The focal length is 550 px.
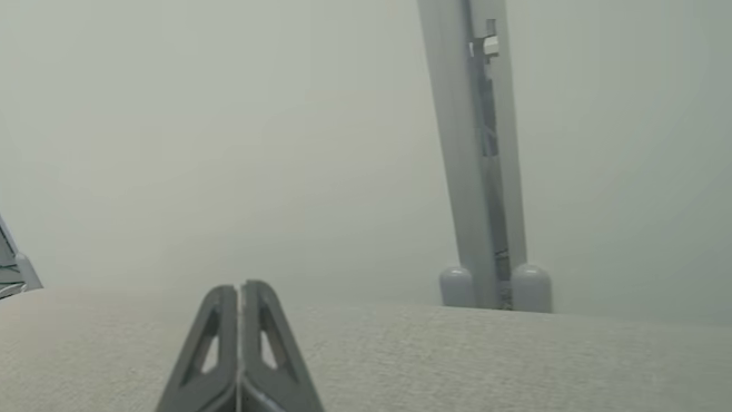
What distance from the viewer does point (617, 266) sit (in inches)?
24.99

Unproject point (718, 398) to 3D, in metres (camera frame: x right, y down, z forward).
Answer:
(0.158, 0.088, 0.282)

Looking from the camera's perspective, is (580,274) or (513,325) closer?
(513,325)

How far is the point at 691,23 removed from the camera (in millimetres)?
539

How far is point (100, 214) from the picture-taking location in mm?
943

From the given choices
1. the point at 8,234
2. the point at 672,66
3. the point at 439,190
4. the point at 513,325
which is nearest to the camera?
the point at 513,325

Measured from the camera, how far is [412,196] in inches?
27.18

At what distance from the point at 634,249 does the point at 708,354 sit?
0.32m

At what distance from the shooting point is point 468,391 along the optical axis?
317mm

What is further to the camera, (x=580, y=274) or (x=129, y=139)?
(x=129, y=139)

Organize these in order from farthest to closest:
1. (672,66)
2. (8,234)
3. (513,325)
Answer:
(8,234) → (672,66) → (513,325)

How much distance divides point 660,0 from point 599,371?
36.5cm

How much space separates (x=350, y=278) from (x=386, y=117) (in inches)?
9.04

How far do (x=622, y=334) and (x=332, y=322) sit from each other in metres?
0.18

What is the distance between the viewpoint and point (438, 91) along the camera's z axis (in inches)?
25.10

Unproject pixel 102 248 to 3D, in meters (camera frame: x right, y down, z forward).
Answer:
(-0.500, 0.079, 0.978)

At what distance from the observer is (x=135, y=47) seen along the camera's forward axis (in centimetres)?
77.5

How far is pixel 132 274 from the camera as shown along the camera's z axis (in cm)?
96.4

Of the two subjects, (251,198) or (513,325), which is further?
(251,198)

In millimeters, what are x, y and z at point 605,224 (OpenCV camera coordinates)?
(237, 21, 625)

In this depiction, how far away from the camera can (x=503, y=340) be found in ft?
1.20

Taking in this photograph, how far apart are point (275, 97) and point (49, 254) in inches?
27.54

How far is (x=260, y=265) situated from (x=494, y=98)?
402mm
